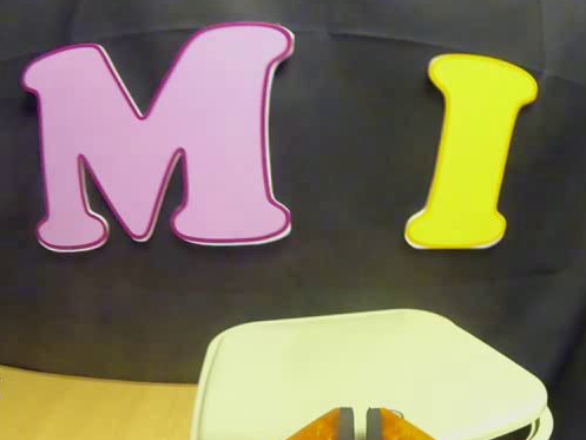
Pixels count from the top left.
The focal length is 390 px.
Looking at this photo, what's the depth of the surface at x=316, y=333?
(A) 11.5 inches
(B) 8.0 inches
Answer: (A) 11.5 inches
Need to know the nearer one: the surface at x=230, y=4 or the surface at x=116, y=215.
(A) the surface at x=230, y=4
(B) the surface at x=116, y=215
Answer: (A) the surface at x=230, y=4
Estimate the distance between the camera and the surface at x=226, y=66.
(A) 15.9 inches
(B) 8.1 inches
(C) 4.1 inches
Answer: (A) 15.9 inches
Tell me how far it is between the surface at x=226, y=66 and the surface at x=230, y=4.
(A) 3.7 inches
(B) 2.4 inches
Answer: (A) 3.7 inches
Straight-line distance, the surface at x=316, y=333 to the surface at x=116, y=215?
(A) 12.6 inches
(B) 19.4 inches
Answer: (A) 12.6 inches
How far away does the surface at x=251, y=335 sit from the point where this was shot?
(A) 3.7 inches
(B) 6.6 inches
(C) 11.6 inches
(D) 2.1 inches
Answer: (C) 11.6 inches
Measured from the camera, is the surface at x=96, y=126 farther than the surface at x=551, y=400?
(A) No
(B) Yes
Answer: (A) No
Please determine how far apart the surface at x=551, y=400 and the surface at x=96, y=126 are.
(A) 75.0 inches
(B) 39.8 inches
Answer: (B) 39.8 inches
